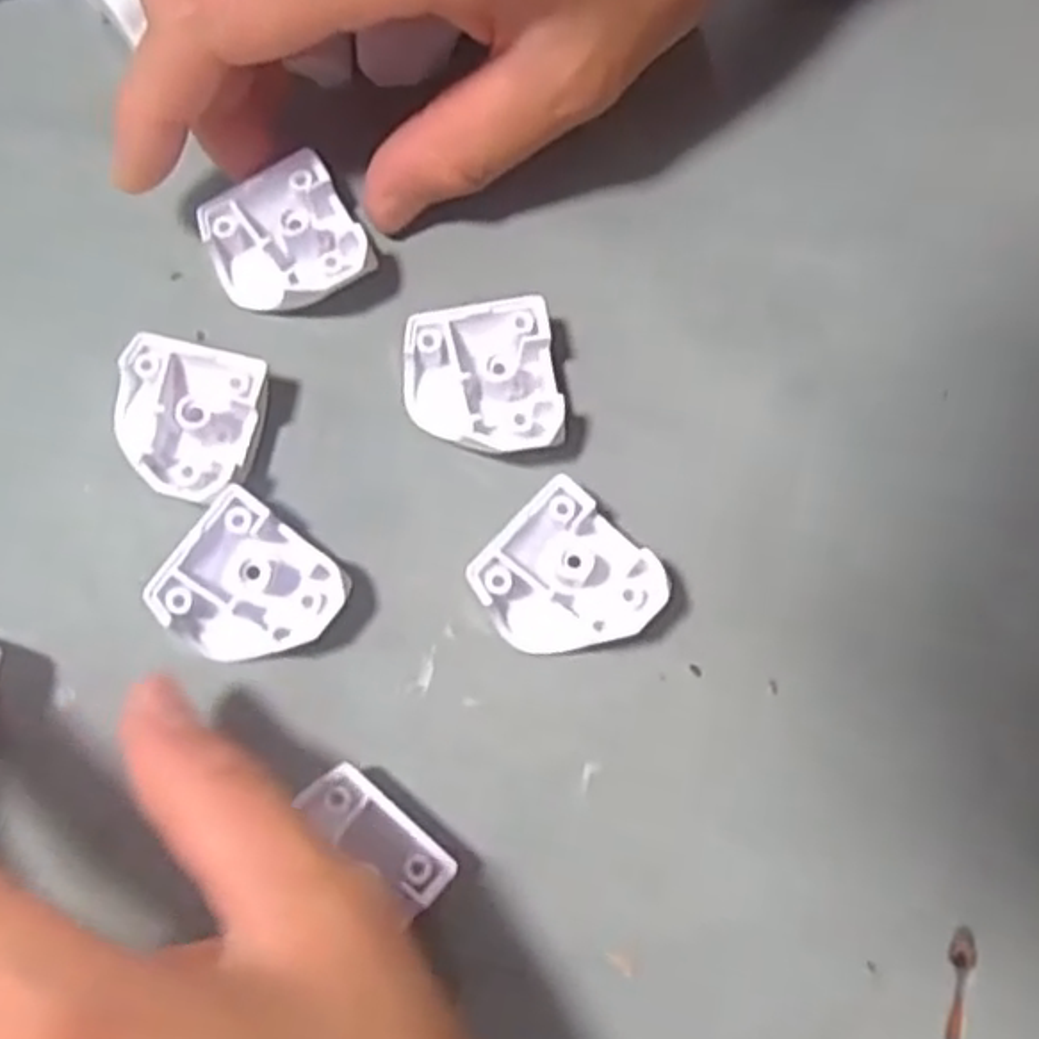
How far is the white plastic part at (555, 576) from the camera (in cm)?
21.3
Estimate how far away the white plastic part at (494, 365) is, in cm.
22.3
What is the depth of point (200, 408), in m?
0.211
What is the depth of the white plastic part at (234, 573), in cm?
21.3
